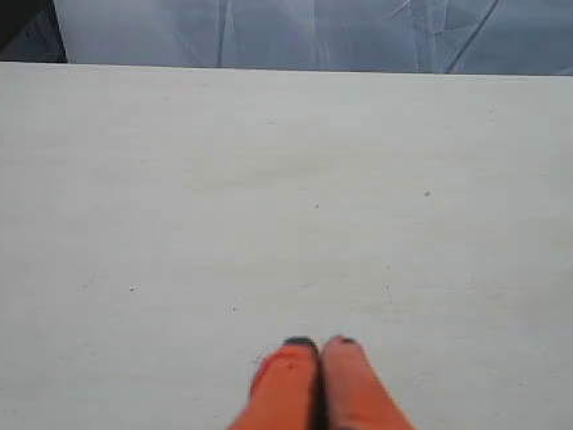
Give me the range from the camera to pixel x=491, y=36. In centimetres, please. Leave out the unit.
78.1

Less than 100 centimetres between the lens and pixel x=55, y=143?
Yep

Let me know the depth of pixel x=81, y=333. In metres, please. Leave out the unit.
0.363

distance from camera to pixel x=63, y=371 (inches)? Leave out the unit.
13.4

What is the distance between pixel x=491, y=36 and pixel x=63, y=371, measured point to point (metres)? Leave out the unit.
0.645

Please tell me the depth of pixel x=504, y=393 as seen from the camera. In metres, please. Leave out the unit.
0.322

